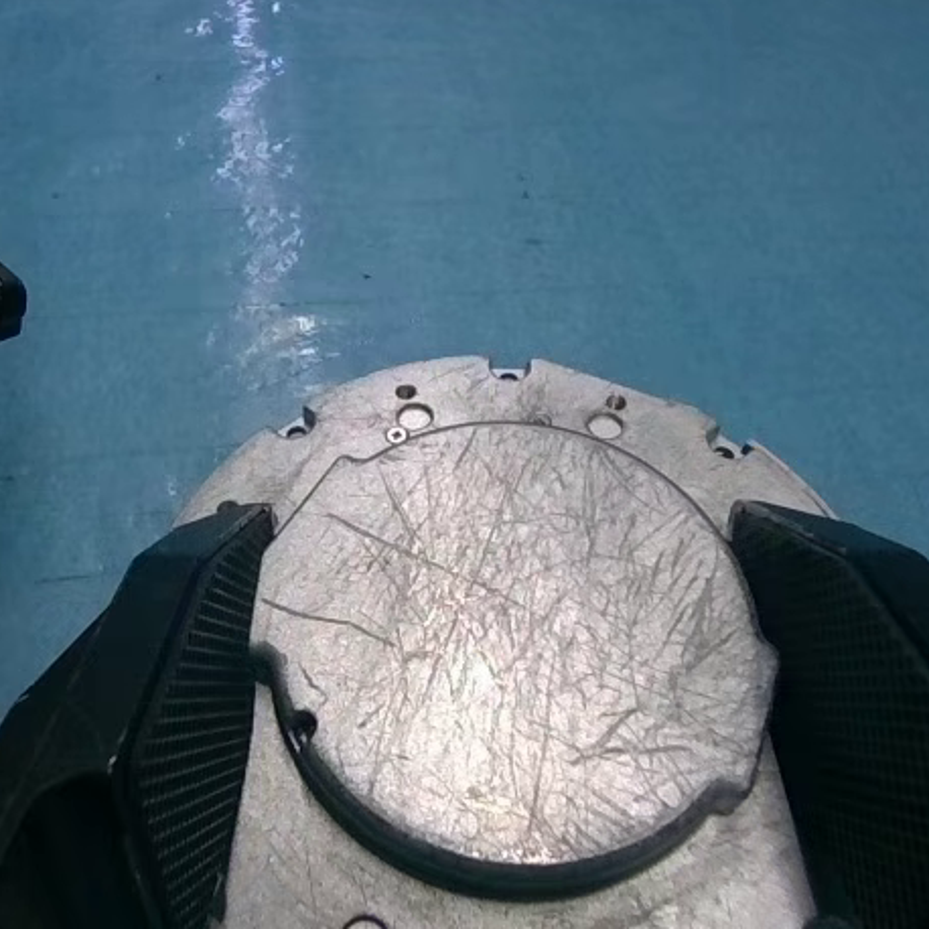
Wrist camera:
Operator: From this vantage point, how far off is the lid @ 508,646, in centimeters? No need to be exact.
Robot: Approx. 9 cm.
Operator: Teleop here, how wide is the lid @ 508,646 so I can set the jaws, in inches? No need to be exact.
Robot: Approx. 2 in.
